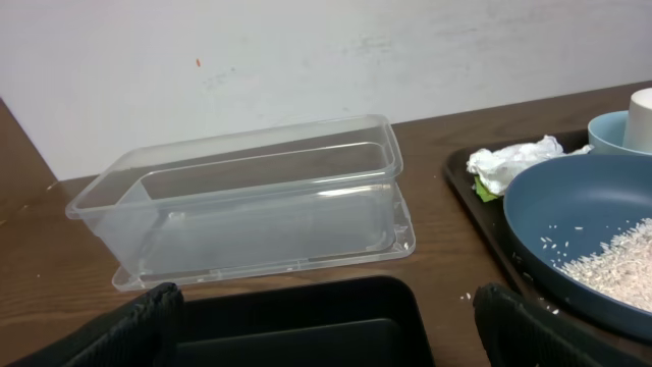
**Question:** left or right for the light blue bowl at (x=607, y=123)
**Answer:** That's right.

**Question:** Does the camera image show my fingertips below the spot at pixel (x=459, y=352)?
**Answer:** No.

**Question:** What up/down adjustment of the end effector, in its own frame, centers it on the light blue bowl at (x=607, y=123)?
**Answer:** It's 1.3 inches down.

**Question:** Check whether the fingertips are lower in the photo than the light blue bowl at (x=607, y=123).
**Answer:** Yes.

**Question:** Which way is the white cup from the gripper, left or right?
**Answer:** Right, no doubt.

